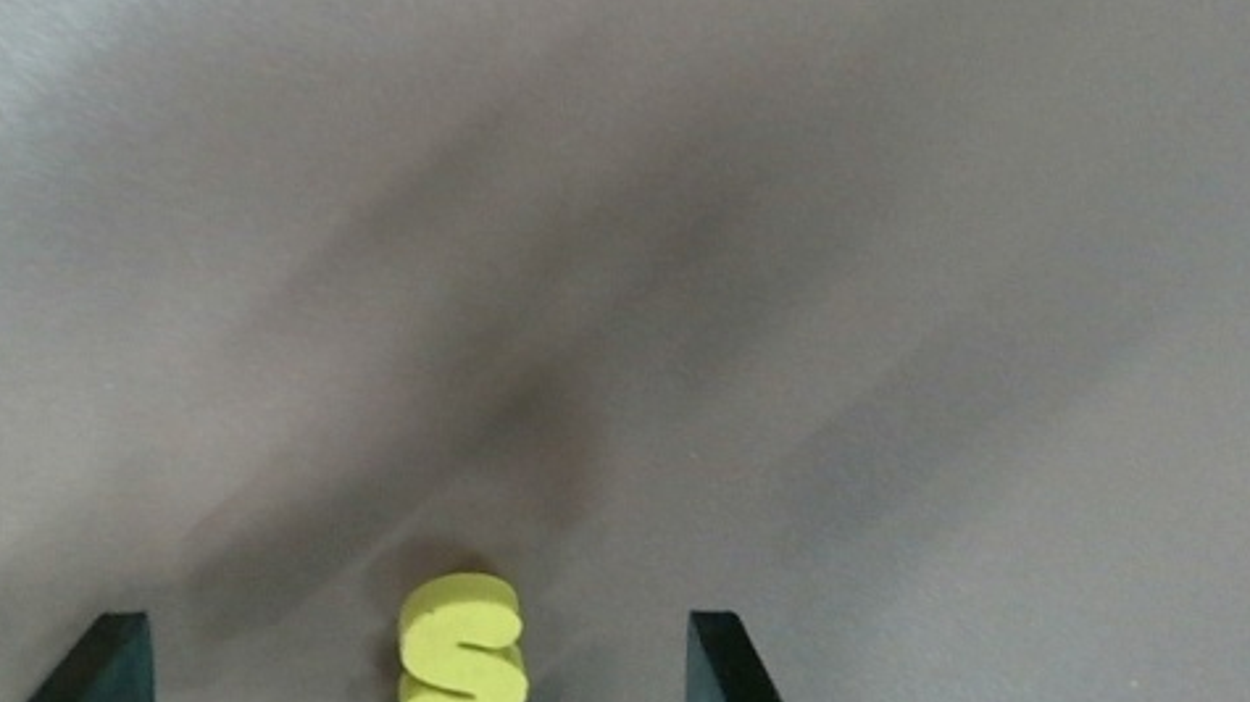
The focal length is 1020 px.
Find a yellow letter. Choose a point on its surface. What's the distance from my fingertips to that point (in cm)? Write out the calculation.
Where the fingertips would meet: at (420, 644), depth ≈ 16.4 cm
Yellow letter: at (461, 627), depth ≈ 15.5 cm
Ahead = object depth − fingertip depth = 15.5 − 16.4 = -0.9 cm
Right of the fingertips ≈ 0.7 cm
Down from the fingertips ≈ -0.6 cm
Total distance = √(ahead² + right² + down²) = √((-0.9)² + 0.7² + (-0.6)²) = 1.3 cm
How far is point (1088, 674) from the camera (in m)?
0.18
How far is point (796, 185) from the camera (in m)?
0.15
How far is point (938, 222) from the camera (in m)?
0.16
